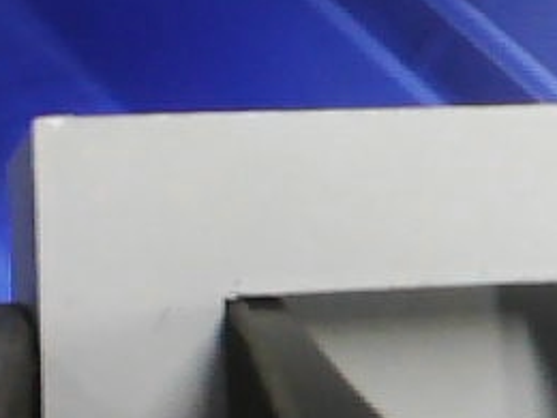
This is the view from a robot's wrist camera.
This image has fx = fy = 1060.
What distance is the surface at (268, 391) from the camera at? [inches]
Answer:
About 3.9 inches
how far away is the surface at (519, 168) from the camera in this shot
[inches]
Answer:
About 5.1 inches
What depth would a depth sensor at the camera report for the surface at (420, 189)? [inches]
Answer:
About 5.0 inches
